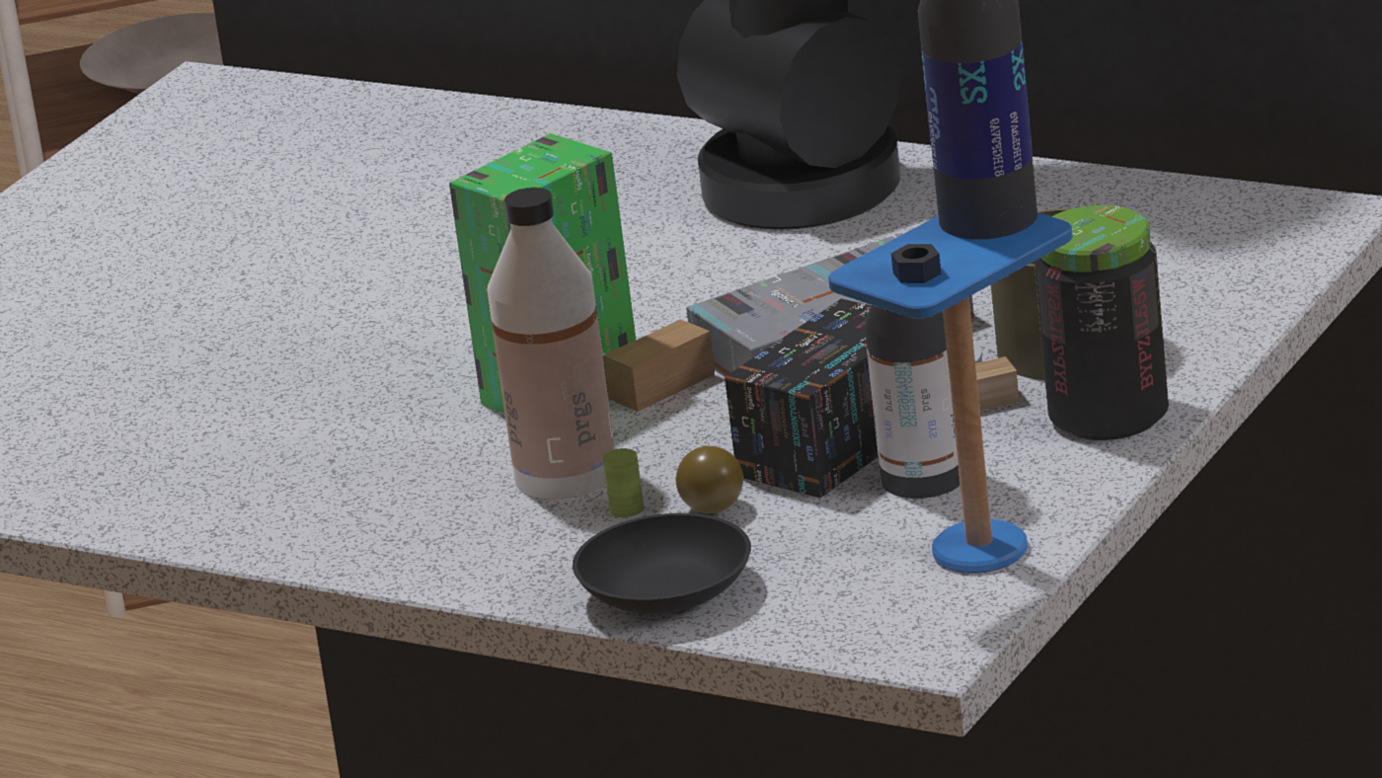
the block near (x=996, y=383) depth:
3.40 m
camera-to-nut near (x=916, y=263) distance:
3.10 m
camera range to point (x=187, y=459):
3.47 m
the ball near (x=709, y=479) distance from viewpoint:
3.29 m
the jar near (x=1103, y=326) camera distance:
3.31 m
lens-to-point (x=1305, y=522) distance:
3.86 m
